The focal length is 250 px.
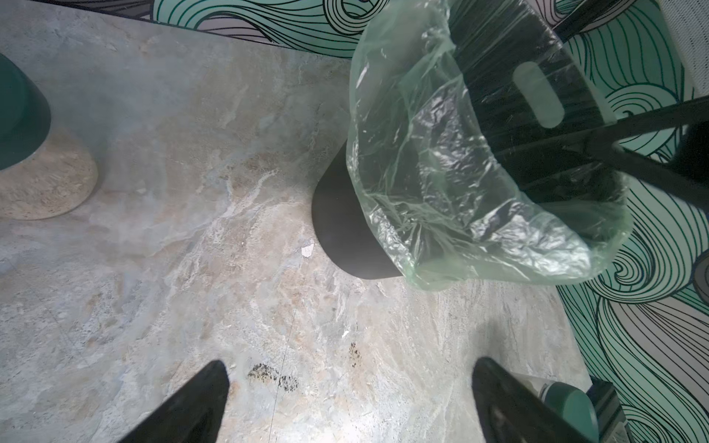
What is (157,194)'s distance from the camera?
273mm

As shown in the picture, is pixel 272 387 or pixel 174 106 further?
pixel 174 106

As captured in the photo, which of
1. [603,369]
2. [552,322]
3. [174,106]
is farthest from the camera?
[603,369]

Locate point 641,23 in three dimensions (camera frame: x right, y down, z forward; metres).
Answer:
(0.545, -0.354, 0.464)

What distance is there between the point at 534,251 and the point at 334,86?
0.395 meters

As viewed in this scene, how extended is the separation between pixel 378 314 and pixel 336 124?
28.7 cm

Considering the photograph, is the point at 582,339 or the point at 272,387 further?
the point at 582,339

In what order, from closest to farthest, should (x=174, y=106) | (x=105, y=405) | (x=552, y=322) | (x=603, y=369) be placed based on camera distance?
(x=105, y=405)
(x=174, y=106)
(x=552, y=322)
(x=603, y=369)

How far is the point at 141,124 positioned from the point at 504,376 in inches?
15.12

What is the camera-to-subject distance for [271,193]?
1.079 ft

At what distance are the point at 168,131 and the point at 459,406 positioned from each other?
531 mm

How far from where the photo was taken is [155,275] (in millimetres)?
254

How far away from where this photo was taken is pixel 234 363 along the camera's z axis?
26.6cm

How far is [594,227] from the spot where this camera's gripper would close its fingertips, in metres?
0.197

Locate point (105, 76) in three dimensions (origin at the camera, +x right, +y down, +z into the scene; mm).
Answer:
(-276, -158, 279)

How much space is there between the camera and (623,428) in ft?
1.800

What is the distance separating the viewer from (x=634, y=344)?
1.769 ft

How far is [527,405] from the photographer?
6.9 centimetres

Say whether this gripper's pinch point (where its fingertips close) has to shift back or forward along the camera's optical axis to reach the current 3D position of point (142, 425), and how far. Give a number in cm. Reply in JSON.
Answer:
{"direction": "back", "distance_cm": 3.1}

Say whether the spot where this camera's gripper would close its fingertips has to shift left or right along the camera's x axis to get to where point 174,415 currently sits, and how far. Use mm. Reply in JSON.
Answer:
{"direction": "left", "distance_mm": 47}

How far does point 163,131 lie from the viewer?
0.956 ft

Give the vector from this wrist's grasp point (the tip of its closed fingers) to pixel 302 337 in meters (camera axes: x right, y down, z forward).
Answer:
(-0.057, 0.076, 0.208)

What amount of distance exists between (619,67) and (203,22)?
760 mm

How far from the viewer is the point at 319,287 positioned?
327 mm

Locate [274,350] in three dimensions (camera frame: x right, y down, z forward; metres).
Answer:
(-0.086, 0.134, 0.287)

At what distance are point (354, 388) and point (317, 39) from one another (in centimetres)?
51.1

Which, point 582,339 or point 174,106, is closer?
point 174,106
